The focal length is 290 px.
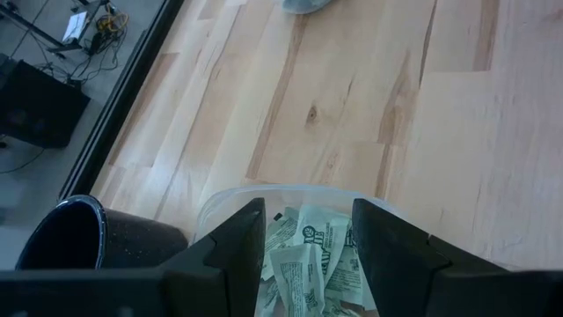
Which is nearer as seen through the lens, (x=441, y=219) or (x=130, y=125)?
(x=441, y=219)

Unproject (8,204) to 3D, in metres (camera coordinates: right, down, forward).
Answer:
(-2.238, 0.352, 2.290)

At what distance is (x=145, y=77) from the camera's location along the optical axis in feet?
1.313

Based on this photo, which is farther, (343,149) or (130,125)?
(130,125)

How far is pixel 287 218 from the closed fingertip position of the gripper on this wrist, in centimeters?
11.0

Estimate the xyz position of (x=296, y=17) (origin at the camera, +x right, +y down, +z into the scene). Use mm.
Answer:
(13, -157, 308)

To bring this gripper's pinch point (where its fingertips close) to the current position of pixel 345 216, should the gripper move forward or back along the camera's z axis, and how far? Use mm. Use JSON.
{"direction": "forward", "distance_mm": 91}

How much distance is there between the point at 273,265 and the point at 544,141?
184 mm

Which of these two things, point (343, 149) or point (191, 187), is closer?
point (343, 149)

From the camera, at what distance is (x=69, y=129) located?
2.208 metres

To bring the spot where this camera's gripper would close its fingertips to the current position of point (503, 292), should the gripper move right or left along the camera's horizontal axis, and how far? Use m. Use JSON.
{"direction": "right", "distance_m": 0.023}

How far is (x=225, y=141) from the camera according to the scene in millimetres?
287

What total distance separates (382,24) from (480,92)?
0.350 feet

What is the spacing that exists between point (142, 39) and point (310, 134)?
0.322 meters

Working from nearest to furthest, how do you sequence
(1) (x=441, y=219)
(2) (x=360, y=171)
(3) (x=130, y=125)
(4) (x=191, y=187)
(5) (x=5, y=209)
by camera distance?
1. (1) (x=441, y=219)
2. (2) (x=360, y=171)
3. (4) (x=191, y=187)
4. (3) (x=130, y=125)
5. (5) (x=5, y=209)

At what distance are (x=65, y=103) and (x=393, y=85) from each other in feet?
8.755

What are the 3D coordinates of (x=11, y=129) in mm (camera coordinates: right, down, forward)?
(-1839, -219, 1905)

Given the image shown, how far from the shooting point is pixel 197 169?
29.0cm

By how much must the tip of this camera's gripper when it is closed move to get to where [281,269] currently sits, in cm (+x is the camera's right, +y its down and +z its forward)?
(-1.2, 5.3, 8.0)

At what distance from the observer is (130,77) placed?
1.281ft

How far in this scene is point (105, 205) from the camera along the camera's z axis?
33.6 centimetres

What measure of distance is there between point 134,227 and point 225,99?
0.527 feet

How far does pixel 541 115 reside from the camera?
0.175 metres

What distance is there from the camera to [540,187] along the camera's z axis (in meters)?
0.162

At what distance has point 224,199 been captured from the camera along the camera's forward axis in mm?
256

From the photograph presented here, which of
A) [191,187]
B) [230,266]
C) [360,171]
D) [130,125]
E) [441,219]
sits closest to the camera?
[230,266]

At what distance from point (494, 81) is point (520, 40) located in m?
0.035
